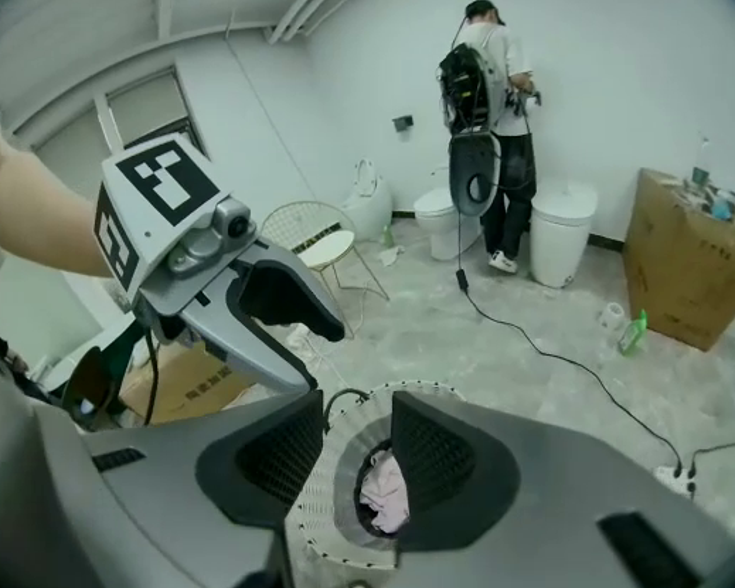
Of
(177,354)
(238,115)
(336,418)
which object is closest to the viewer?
(336,418)

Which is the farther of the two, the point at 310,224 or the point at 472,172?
the point at 310,224

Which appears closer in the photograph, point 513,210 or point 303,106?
point 513,210

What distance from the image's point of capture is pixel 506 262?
1191 mm

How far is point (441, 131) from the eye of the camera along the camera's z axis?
1.532 metres

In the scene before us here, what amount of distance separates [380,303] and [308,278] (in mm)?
1252

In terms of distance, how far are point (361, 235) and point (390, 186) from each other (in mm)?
714

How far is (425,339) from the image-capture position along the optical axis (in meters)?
1.120

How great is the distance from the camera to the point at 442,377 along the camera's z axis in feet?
3.050

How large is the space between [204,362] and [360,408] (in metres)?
0.797

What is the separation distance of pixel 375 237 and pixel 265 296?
212.3cm

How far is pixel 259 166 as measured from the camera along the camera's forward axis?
1.905 metres

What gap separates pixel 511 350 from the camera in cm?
89.8

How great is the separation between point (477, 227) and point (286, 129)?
2235 mm

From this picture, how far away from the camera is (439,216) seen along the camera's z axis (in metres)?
1.306

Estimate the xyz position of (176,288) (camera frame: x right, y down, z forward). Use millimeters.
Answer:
(-114, -3, 100)

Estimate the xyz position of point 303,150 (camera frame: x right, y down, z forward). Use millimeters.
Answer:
(-732, -1663, 2113)

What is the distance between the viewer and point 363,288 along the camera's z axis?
160.1 cm

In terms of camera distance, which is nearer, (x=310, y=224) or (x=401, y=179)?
(x=401, y=179)

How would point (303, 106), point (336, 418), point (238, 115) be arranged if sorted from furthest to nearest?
point (303, 106)
point (238, 115)
point (336, 418)

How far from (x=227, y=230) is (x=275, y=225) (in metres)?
2.454

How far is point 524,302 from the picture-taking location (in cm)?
106.4

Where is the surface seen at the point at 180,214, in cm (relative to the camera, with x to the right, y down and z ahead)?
(-10.7, -4.5, 9.3)
